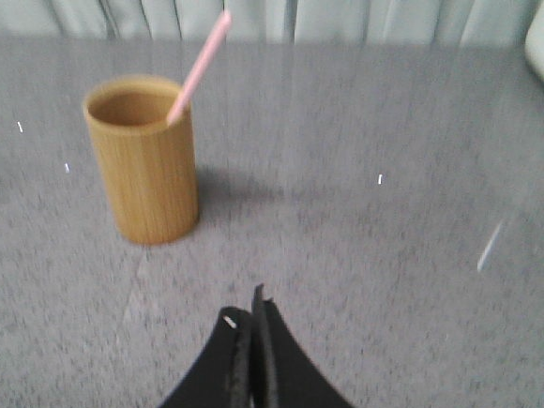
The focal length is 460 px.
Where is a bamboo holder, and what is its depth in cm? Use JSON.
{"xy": [144, 155], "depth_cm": 34.5}
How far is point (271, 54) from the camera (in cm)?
69.0
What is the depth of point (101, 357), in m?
0.348
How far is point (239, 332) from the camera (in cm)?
9.7
